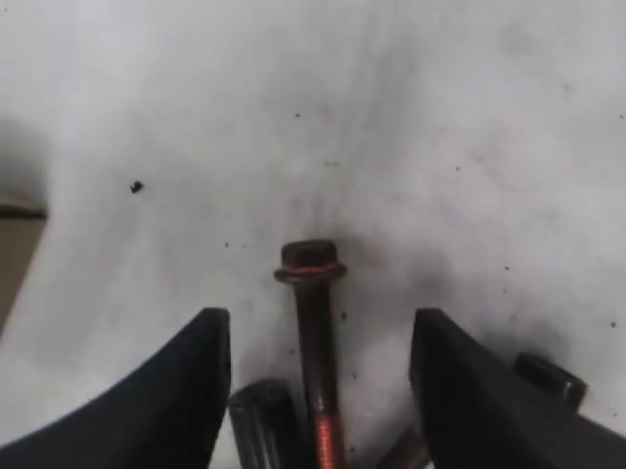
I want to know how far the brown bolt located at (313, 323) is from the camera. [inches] 5.3
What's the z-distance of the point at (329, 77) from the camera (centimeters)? 14.7
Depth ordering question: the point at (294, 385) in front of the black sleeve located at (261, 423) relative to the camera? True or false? False.
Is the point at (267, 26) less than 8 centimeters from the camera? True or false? False.
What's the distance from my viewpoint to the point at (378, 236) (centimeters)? 14.6
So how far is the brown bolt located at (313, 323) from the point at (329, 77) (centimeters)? 7.3
